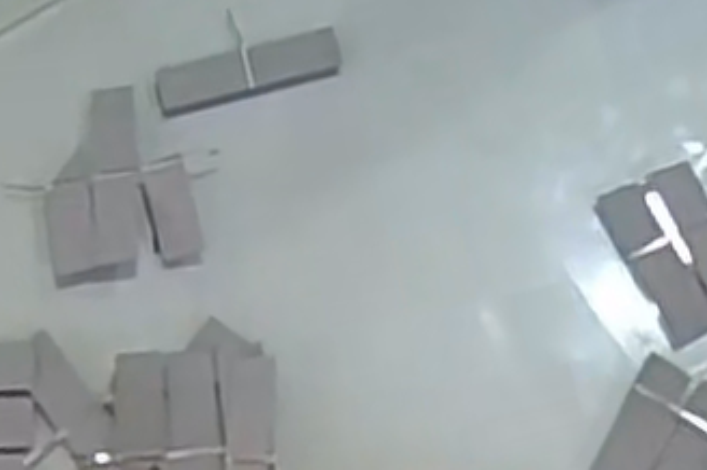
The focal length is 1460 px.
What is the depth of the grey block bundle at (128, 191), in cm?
30.1
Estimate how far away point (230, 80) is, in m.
0.307
